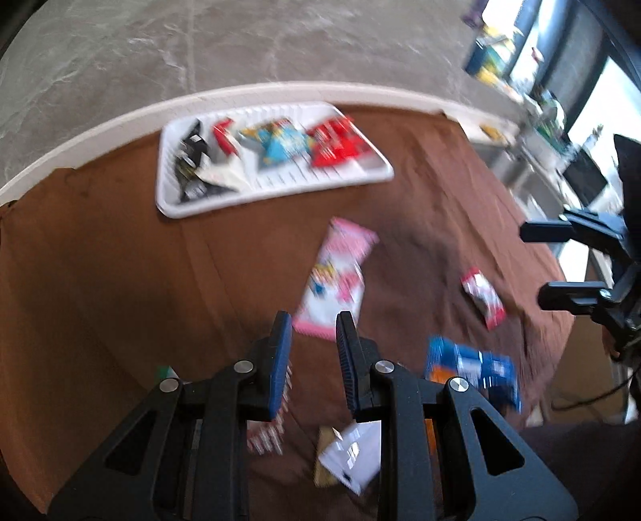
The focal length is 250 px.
Question: The spot at <253, 268> and the spot at <319, 174>: which of them is farther from the lens?
Answer: the spot at <319, 174>

Question: The spot at <303, 99> and the spot at <432, 218>: which of them is farther from the lens?
Answer: the spot at <303, 99>

Question: The spot at <494, 106> and the spot at <147, 85>: which of them is farther from the lens?
Answer: the spot at <494, 106>

Question: Tell me the distance from the camera to the spot at <258, 61>.
Answer: 11.2 inches

Question: Give an estimate of the distance between the spot at <319, 174> and the spot at <303, 99>.
Answer: 7.0 inches

Question: How far is the spot at <494, 106> located from the spot at <258, 61>?
Answer: 32.8 inches

